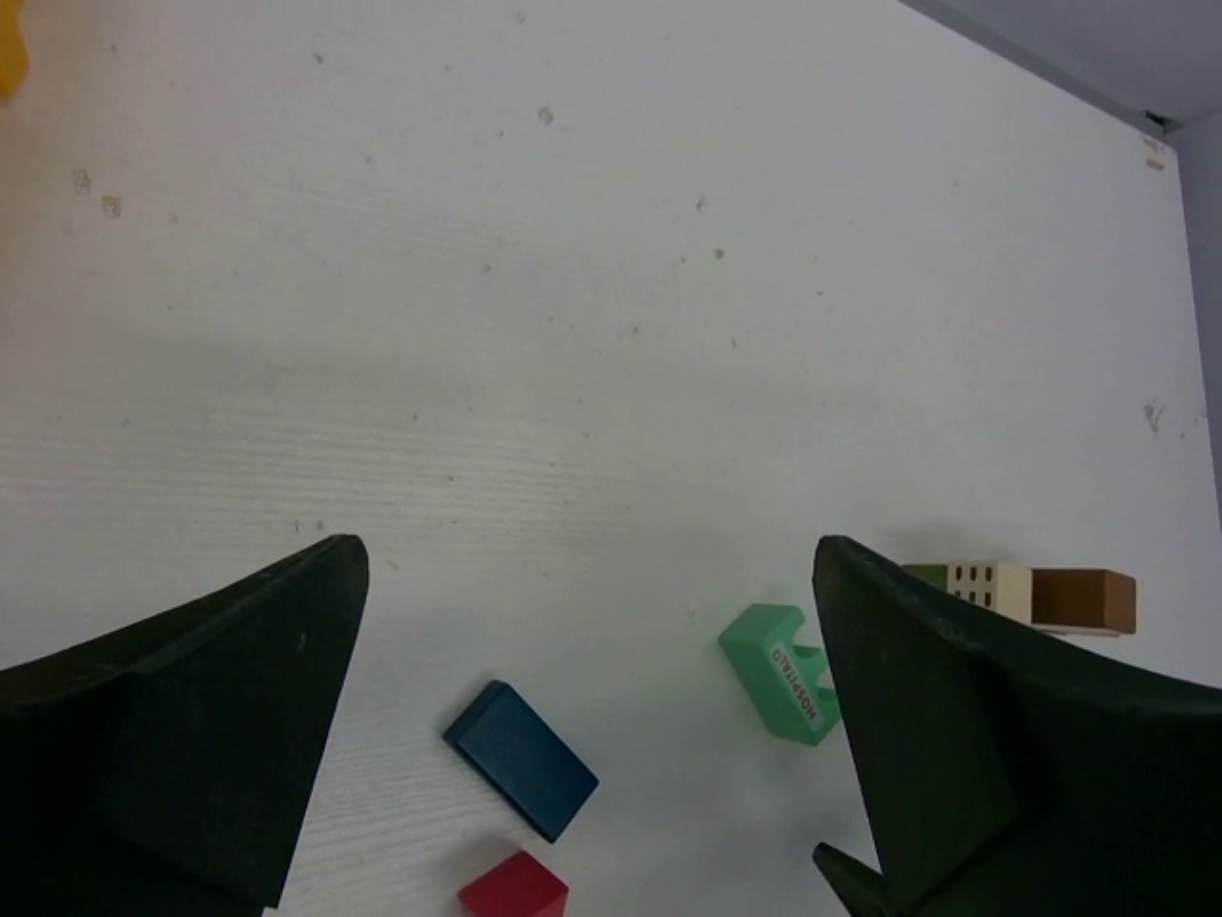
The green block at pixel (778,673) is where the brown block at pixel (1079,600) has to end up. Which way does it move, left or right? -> Left
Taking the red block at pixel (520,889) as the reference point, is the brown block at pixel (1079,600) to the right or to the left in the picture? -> Right
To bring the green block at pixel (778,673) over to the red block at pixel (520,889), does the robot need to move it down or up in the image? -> Down
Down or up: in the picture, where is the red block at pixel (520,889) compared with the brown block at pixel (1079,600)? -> Down
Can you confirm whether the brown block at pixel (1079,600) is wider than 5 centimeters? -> No
